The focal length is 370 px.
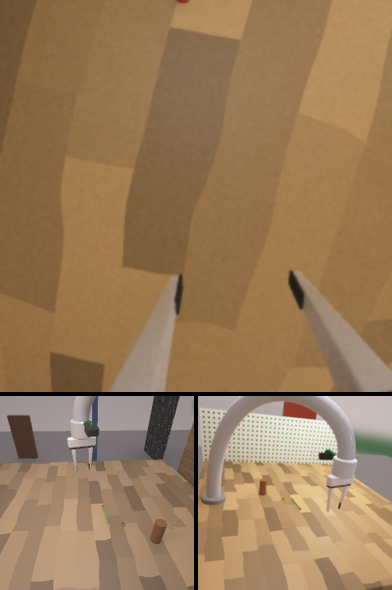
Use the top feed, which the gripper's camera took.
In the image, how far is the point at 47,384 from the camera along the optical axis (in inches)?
10.67

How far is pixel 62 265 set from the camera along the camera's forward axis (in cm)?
24.6

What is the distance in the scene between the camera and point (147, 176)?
0.230 metres

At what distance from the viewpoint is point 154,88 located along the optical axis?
21.9cm

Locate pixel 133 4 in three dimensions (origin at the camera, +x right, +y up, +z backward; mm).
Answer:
(-41, 121, -208)

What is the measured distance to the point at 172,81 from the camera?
0.714 ft

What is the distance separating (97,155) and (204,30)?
0.337 ft

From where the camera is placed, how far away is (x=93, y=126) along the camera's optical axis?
22.5 cm

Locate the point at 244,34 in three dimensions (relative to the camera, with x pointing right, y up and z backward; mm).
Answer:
(29, 100, -210)

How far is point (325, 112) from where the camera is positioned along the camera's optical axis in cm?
21.7

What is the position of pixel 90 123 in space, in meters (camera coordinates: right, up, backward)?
(-0.067, 0.046, -0.225)

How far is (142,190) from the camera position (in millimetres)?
232

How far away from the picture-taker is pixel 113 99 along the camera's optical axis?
0.221 meters
